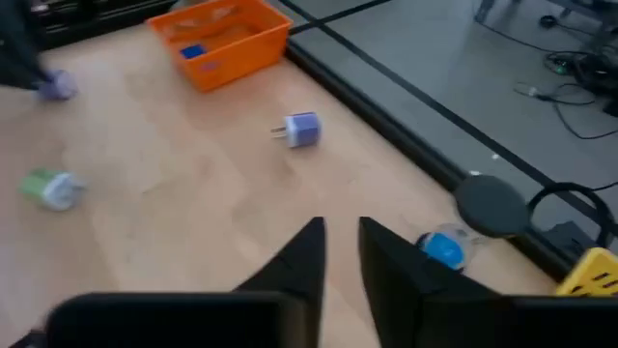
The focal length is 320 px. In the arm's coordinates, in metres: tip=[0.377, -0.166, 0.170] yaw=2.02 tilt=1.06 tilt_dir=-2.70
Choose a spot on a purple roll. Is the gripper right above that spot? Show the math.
Purple roll: pixel (300, 130)
Going straight down, the gripper lands at: (320, 343)
Error right in the image ≈ -0.018 m
Error up in the image ≈ 0.194 m
Image right, in the arm's axes = (cos(yaw), sin(yaw)) = (cos(2.02), sin(2.02)) = (-0.434, 0.901)
Image up, in the arm's axes = (-sin(yaw), cos(yaw)) = (-0.901, -0.434)
Move = error right × image right + error up × image up = -0.018 × (-0.434, 0.901) + 0.194 × (-0.901, -0.434) = (-0.167, -0.100) m
New position = tip + move = (0.377, -0.166) + (-0.167, -0.100) = (0.210, -0.266) m
Distance to move = √((-0.167)² + (-0.100)²) = 0.195 m
Lined up (within 0.02 m)? 0.195 ≥ 0.02, so no
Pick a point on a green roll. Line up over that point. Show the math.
Green roll: pixel (50, 188)
Going straight down, the gripper lands at: (320, 343)
Error right in the image ≈ -0.232 m
Error up in the image ≈ 0.111 m
Image right, in the arm's axes = (cos(yaw), sin(yaw)) = (cos(2.02), sin(2.02)) = (-0.434, 0.901)
Image up, in the arm's axes = (-sin(yaw), cos(yaw)) = (-0.901, -0.434)
Move = error right × image right + error up × image up = -0.232 × (-0.434, 0.901) + 0.111 × (-0.901, -0.434) = (0.001, -0.257) m
New position = tip + move = (0.377, -0.166) + (0.001, -0.257) = (0.378, -0.423) m
Distance to move = √(0.001² + (-0.257)²) = 0.257 m
Lined up before moving (within 0.02 m)? 0.257 ≥ 0.02, so no
